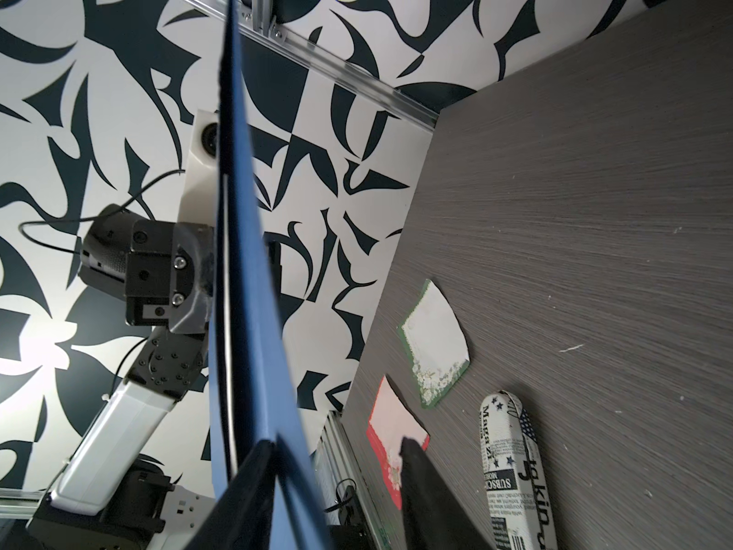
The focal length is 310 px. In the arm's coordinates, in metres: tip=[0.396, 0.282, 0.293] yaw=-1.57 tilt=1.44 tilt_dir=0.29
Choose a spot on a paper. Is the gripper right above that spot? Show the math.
Paper: at (430, 333)
Spot straight below the gripper: (345, 453)
Error right in the image ≈ -0.227 m (as if seen from straight overhead; perspective puts the point's pixel right of the landing spot)
Error up in the image ≈ 0.267 m
Image right, in the arm's axes = (cos(yaw), sin(yaw)) = (cos(-1.57), sin(-1.57)) = (0.001, -1.000)
Image up, in the arm's axes = (-sin(yaw), cos(yaw)) = (1.000, 0.001)
Move = error right · image right + error up · image up = -0.227 · (0.001, -1.000) + 0.267 · (1.000, 0.001) = (0.267, 0.227) m
Goal = tip + move = (0.396, 0.282) + (0.267, 0.227) = (0.663, 0.509) m
Length of the move = √(0.267² + 0.227²) = 0.350 m
Lined up (within 0.02 m)? 0.350 ≥ 0.02, so no
